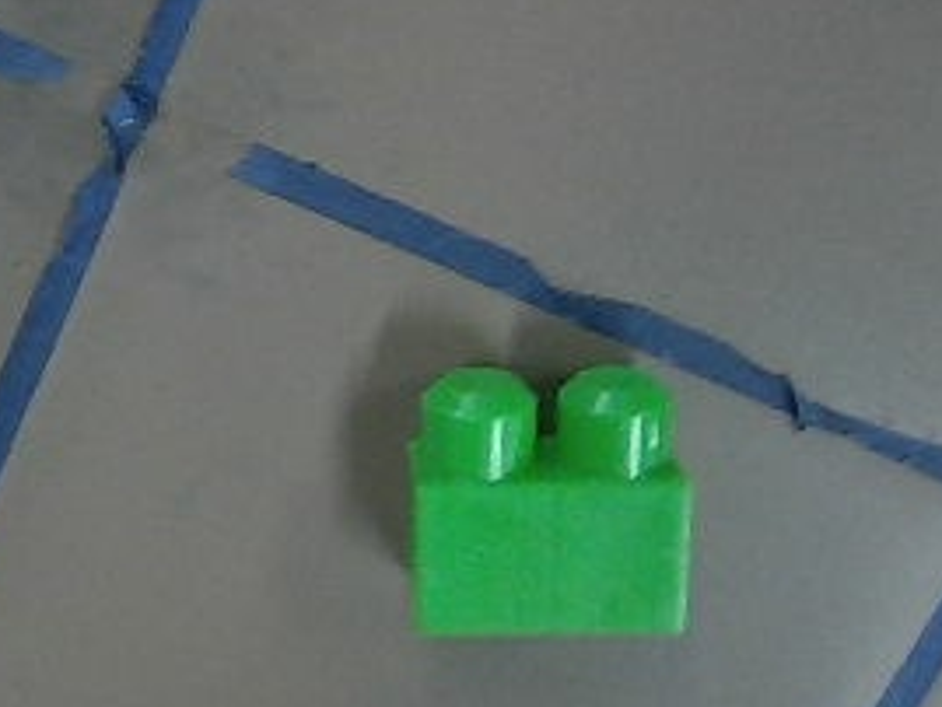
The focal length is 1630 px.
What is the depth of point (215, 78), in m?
0.381
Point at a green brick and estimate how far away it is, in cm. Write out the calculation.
Location: (555, 533)
Edges: (414, 502), (691, 502)
Size in the image = 691 − 414 = 277 px
Physical size ≈ 6.3 cm
Distance = focal length × physical size / size in the image = 1630 × 6.3 / 277 = 37.1 cm
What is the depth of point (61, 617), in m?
0.421
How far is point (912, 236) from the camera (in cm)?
38.6
